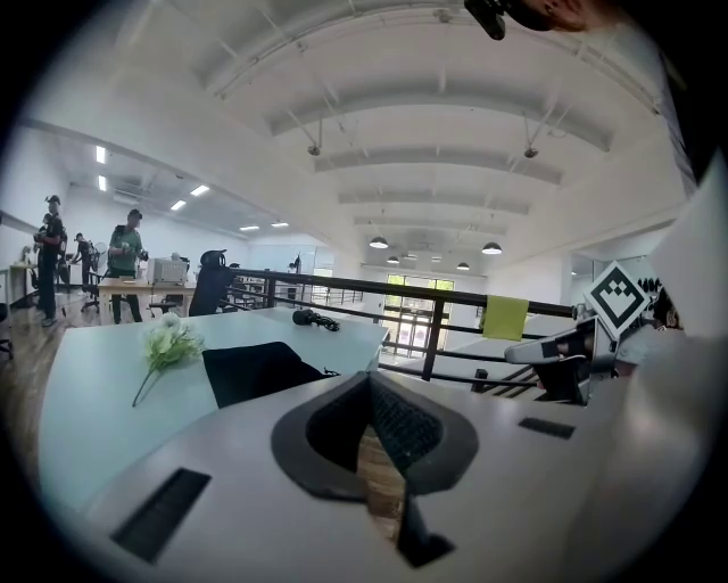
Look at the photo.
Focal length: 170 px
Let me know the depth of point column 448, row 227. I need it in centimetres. 504.5 cm
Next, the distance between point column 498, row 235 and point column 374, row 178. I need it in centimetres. 440.8 cm
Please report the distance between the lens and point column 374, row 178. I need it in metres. 3.842 m
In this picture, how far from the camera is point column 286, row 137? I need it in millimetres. 2397 mm
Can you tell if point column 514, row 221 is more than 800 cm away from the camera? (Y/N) N
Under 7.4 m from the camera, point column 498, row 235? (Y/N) Y
